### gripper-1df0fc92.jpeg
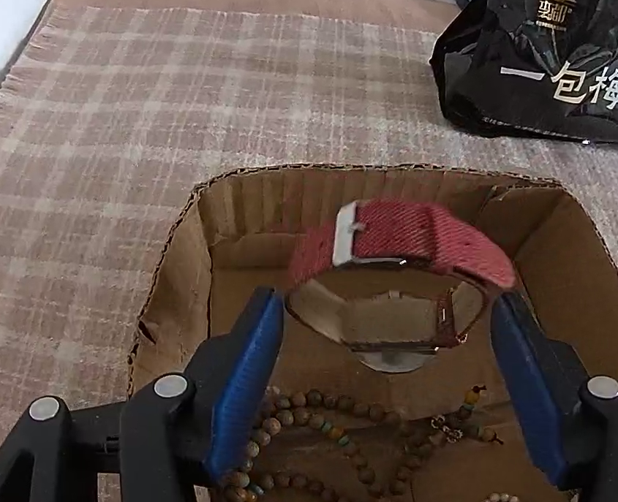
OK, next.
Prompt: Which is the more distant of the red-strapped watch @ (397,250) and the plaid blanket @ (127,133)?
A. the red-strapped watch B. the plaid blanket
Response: B

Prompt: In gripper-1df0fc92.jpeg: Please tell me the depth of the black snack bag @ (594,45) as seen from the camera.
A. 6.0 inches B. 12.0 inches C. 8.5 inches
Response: C

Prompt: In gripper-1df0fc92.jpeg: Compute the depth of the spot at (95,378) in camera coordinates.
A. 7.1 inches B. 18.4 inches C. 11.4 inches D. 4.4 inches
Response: A

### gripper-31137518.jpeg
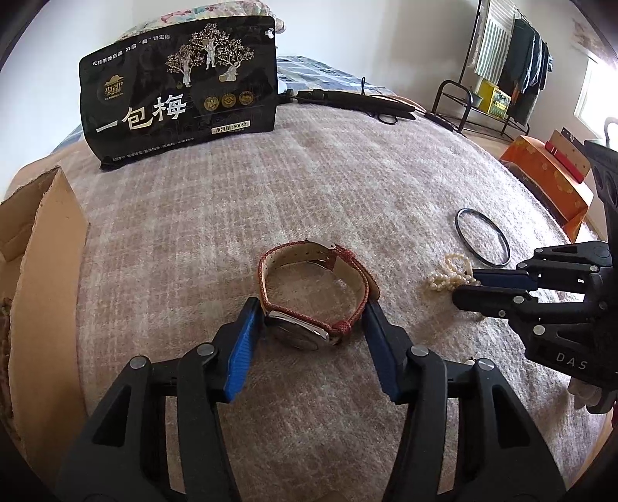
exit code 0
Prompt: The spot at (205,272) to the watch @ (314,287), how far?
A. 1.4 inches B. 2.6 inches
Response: B

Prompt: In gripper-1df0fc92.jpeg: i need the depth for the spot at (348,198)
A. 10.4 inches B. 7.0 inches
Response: B

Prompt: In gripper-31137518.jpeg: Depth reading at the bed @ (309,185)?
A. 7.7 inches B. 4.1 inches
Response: A

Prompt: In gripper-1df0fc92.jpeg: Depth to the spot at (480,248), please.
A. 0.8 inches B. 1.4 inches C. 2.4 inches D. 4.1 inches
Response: D

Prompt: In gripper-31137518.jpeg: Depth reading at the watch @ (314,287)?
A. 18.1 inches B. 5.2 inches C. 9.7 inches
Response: B

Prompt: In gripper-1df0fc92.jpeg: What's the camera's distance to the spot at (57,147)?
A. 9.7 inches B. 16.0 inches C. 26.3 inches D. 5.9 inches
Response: A

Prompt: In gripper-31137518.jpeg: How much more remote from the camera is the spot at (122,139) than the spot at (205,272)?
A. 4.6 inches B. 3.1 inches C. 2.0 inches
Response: C

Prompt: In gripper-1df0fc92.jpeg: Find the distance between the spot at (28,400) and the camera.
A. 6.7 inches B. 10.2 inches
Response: A

